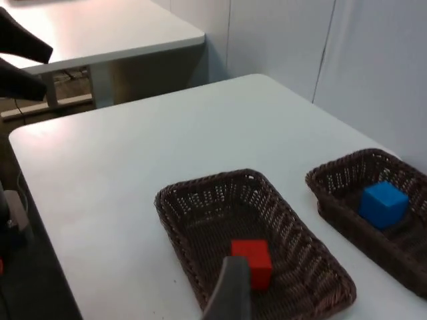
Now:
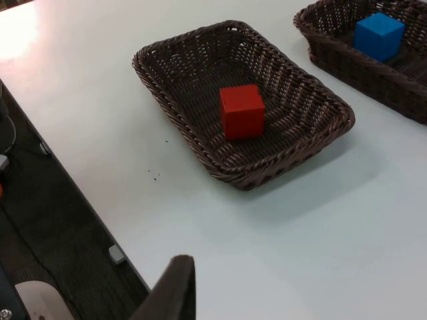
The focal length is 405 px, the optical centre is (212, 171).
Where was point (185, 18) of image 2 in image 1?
[208, 151]
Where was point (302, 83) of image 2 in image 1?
[309, 245]
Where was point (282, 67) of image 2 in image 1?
[292, 224]
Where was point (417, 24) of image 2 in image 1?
[420, 194]
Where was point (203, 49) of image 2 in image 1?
[221, 191]
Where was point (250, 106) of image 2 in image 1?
[258, 264]
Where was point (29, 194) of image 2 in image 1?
[27, 276]
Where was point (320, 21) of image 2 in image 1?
[330, 179]
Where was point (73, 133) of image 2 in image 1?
[88, 260]
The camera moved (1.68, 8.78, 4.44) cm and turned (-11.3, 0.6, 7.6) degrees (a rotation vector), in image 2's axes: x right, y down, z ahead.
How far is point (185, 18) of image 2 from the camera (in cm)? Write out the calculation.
In image 1: (208, 151)
Lens distortion: small
Without the rotation = (208, 151) rotated by (11.3, -0.6, -7.6) degrees = (195, 70)
Parallax in y = 70 - 18 = 52 px
Pixels from centre = 70 - 171 = -101 px
Depth = (focal length × move down - pixels from centre × move ahead) / parallax = (405 × 8.78 - (-101) × 4.44) / 52 = (3555.9 - (-448.44)) / 52 = 4004.34 / 52 = 77.0 cm
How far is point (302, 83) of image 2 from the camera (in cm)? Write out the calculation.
In image 1: (309, 245)
Lens distortion: small
Without the rotation = (309, 245) rotated by (11.3, -0.6, -7.6) degrees = (307, 152)
Parallax in y = 152 - 83 = 69 px
Pixels from centre = 152 - 171 = -19 px
Depth = (focal length × move down - pixels from centre × move ahead) / parallax = (405 × 8.78 - (-19) × 4.44) / 69 = (3555.9 - (-84.36)) / 69 = 3640.26 / 69 = 52.8 cm
